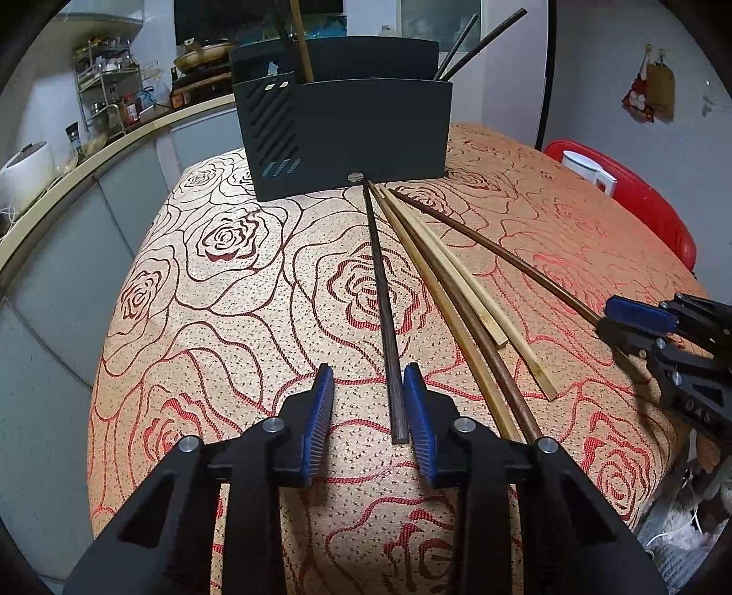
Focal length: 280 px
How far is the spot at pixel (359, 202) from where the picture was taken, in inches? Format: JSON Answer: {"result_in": 9.8}
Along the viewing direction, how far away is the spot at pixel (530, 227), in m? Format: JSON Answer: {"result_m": 0.223}
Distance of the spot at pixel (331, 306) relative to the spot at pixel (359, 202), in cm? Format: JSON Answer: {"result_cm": 12.7}
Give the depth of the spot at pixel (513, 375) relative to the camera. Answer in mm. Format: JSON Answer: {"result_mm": 128}
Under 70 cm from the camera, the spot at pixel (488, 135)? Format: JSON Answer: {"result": true}
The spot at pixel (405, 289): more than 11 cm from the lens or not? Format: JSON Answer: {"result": true}
